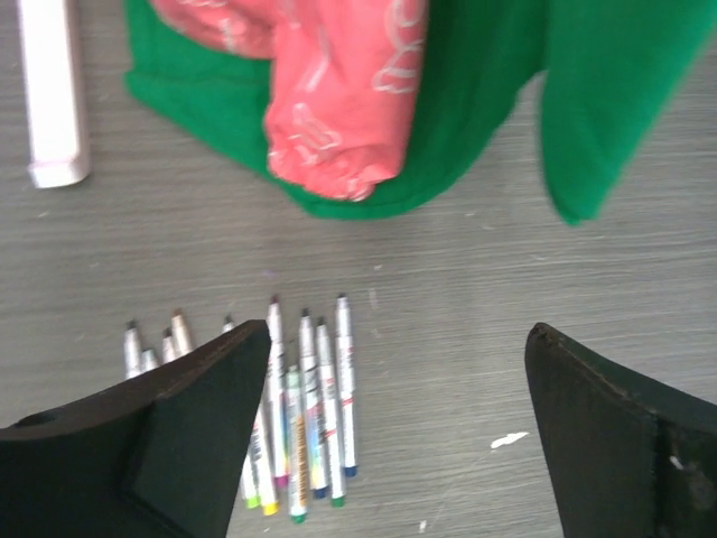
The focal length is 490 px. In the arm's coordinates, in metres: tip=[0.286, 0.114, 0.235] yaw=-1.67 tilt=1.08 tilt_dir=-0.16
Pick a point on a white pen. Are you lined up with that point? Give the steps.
White pen: at (344, 330)
Going straight down, the gripper lands at: (365, 359)
Gap right in the image ~ -0.015 m
Gap up in the image ~ 0.022 m
Image right, in the arm's axes = (cos(yaw), sin(yaw)) = (cos(-1.67), sin(-1.67)) = (-0.099, -0.995)
Image up, in the arm's axes = (-sin(yaw), cos(yaw)) = (0.995, -0.099)
Move = gap right * image right + gap up * image up = -0.015 * (-0.099, -0.995) + 0.022 * (0.995, -0.099) = (0.023, 0.013) m
New position = tip + move = (0.286, 0.114) + (0.023, 0.013) = (0.309, 0.127) m
Distance to move = sqrt(0.023**2 + 0.013**2) = 0.026 m
Lined up (within 0.02 m)? 0.026 >= 0.02, so no
